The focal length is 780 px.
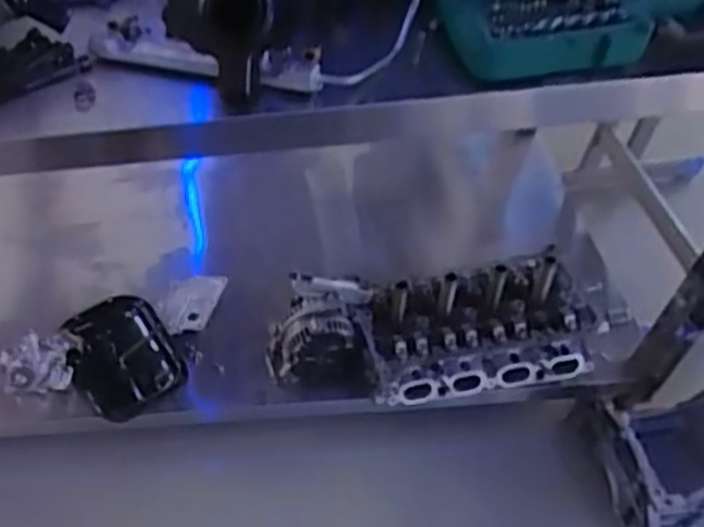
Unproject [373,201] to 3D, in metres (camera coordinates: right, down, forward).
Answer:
(0.032, -0.138, 1.900)

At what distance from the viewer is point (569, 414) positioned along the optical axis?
154.7cm

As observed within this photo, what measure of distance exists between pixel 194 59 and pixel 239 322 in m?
0.660

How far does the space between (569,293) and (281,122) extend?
79.7 centimetres

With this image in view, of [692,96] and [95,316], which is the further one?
[95,316]

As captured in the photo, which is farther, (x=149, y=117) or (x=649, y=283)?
(x=649, y=283)

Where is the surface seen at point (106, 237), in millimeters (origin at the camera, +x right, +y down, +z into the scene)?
(-559, -65, 1717)

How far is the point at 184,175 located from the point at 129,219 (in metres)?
0.184

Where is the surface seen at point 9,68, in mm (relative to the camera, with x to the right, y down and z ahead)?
(-466, -272, 1015)

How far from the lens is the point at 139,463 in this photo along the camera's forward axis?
162.8 centimetres

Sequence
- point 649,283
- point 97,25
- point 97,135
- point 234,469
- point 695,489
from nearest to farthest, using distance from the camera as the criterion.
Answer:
point 97,135 < point 97,25 < point 695,489 < point 234,469 < point 649,283

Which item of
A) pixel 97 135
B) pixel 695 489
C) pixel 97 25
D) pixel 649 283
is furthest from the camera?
pixel 649 283

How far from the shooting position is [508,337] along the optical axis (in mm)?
1455

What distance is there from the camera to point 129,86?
0.983m

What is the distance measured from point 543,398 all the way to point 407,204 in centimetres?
55.7

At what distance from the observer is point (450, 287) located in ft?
4.880

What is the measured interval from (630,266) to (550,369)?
654mm

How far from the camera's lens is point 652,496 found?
1.389m

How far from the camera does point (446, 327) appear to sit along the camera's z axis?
1.467 m

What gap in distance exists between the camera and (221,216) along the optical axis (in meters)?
1.728

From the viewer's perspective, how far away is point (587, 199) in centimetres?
200.5

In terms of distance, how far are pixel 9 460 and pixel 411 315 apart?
2.975 feet

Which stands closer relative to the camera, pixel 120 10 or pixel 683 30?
pixel 683 30
